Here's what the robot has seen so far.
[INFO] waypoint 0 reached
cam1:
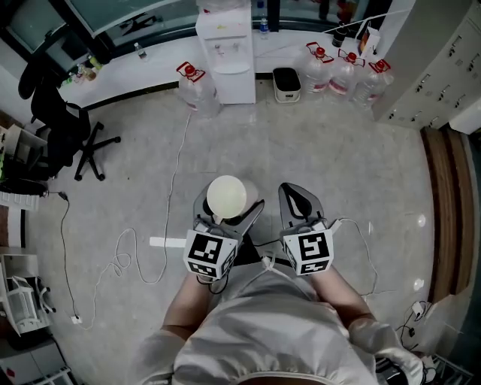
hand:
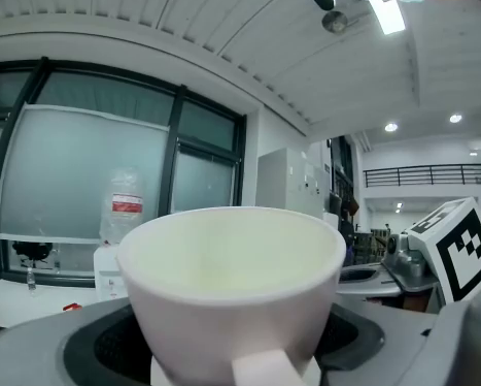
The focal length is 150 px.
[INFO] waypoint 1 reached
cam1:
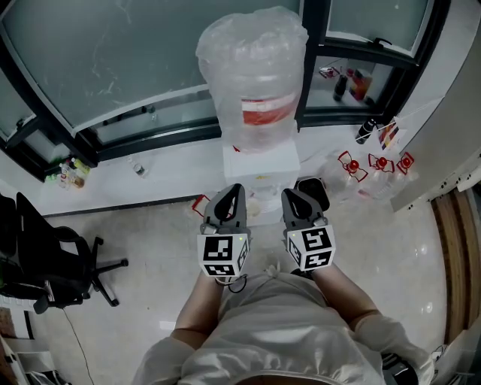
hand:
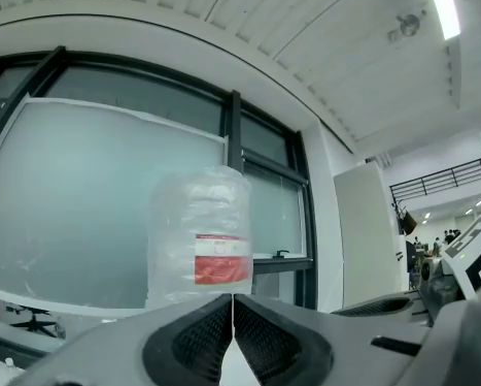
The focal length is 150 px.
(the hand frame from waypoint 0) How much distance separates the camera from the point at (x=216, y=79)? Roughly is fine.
1.6 metres.
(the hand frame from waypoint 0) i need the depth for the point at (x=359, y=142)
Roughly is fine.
5.7 metres.
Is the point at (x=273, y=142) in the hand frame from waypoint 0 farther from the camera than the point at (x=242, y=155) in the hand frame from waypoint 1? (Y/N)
Y.
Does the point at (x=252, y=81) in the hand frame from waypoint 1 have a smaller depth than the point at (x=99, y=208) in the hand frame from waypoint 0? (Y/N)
N.
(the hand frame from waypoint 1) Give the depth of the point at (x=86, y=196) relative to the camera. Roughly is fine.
0.6 metres.
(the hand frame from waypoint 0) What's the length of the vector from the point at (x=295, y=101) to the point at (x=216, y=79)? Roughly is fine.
1.2 metres.
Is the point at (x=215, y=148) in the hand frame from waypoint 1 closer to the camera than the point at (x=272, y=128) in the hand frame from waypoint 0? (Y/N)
Y.
